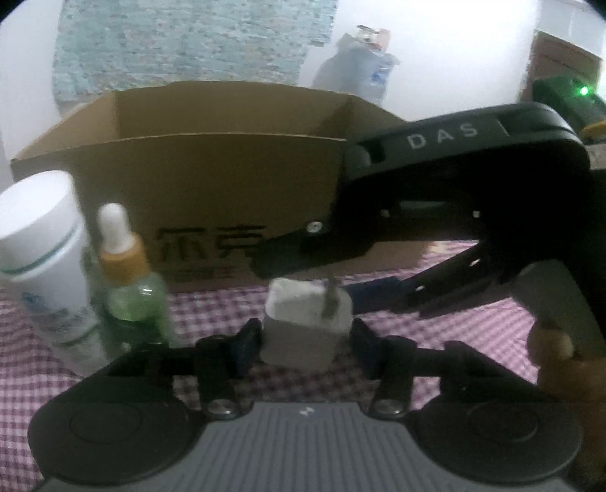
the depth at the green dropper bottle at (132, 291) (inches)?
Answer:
Roughly 4.1 in
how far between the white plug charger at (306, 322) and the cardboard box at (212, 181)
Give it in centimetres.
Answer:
Roughly 8.6 cm
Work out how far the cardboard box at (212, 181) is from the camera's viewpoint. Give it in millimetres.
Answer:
Roughly 138 mm
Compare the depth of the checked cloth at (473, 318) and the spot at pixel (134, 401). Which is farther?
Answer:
The checked cloth at (473, 318)
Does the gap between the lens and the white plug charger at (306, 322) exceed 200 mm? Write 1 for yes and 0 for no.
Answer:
0
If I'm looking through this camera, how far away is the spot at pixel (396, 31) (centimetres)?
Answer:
Roughly 124.5 cm
